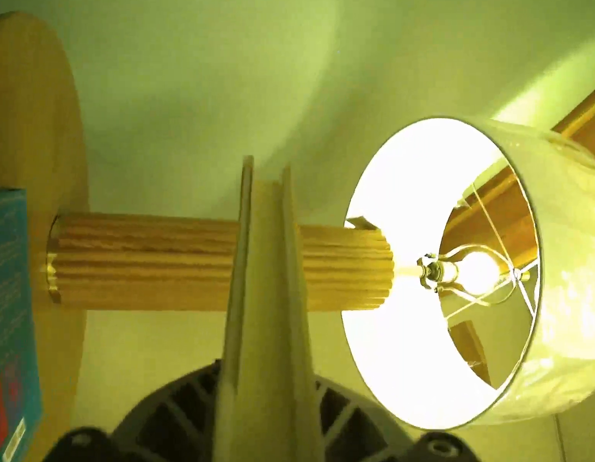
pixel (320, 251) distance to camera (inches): 18.8
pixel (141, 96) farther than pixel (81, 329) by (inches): 4.9
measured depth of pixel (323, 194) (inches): 39.4
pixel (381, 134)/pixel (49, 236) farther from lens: pixel (381, 134)
